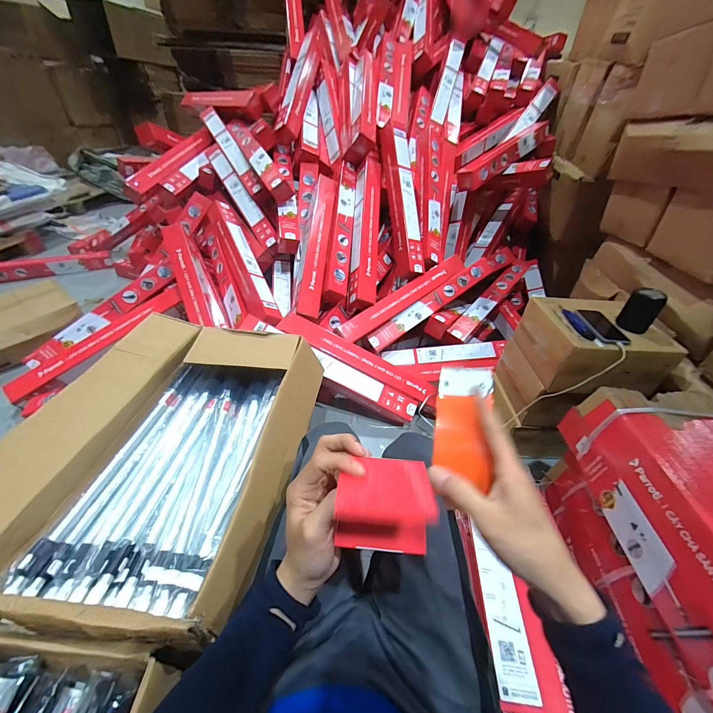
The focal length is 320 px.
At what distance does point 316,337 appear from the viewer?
3.852ft

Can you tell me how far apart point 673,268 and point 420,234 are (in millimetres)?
868

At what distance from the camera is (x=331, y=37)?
185.2 centimetres

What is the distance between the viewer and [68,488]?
63.3cm

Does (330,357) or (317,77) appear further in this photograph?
(317,77)

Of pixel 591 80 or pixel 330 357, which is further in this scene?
pixel 591 80

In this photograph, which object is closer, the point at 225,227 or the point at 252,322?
the point at 252,322

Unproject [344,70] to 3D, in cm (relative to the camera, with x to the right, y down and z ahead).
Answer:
(-6.8, -159.8, 181.7)

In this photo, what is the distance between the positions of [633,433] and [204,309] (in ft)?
4.538

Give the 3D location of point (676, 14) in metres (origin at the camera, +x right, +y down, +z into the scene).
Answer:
(1.120, -1.196, 1.137)

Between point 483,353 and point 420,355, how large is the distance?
267mm

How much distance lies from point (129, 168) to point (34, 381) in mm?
1239

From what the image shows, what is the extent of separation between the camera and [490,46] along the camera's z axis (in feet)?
6.729

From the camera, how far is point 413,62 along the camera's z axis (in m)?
1.758

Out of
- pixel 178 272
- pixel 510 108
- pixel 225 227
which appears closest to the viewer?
pixel 178 272

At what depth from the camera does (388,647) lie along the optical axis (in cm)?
39.3

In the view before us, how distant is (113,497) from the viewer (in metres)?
0.690

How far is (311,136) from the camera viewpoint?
1586 mm

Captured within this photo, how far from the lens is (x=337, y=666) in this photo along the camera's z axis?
36.0 centimetres

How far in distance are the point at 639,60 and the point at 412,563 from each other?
199.3 cm

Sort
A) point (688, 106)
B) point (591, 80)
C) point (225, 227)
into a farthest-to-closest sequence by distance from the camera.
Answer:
point (591, 80)
point (225, 227)
point (688, 106)

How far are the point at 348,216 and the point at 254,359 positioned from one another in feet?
2.784

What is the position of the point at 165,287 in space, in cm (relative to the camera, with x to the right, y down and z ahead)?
(-85.5, -30.7, 145.3)
